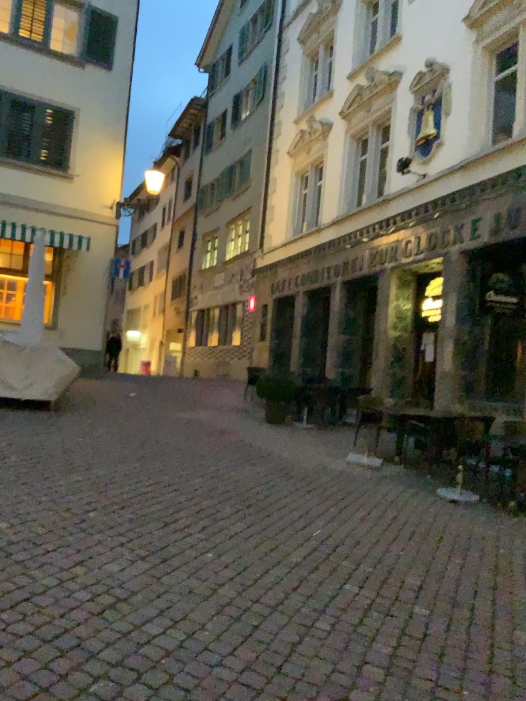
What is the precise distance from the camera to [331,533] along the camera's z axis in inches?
171

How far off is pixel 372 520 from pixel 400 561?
776mm

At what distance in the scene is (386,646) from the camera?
111 inches

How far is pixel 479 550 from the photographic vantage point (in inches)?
175

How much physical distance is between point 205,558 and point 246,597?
514 millimetres

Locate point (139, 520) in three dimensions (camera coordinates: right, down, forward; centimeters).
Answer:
(-86, 124, 408)

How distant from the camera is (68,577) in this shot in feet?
9.96

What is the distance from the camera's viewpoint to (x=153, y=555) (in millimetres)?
3502

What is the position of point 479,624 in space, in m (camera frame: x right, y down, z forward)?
(1.22, 1.58, 3.27)

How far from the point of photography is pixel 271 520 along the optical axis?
4539 millimetres

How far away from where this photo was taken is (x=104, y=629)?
259 cm

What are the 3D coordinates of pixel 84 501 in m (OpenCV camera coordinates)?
(-1.30, 1.16, 4.28)

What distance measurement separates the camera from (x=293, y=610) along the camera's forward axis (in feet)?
10.1

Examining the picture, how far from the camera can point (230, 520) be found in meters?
4.41
